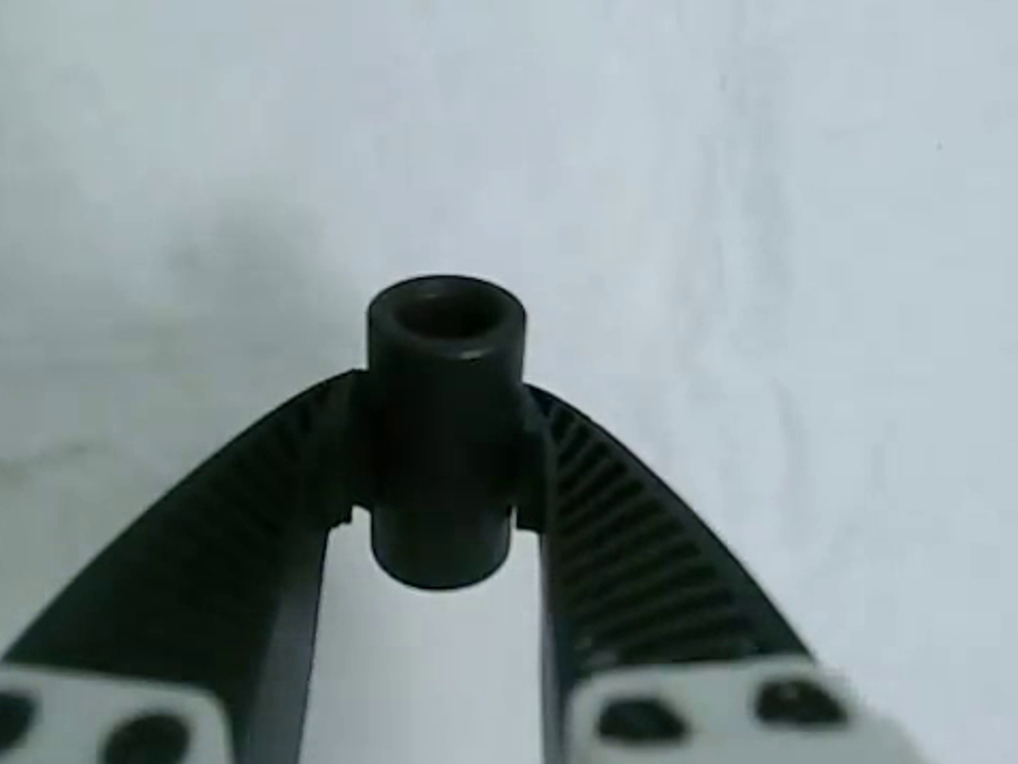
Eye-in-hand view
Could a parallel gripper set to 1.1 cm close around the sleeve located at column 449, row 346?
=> Nope
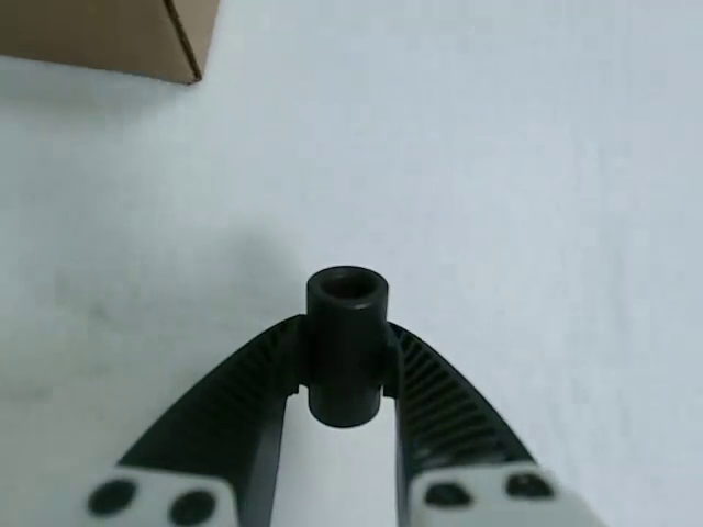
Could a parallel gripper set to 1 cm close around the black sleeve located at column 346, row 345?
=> Nope
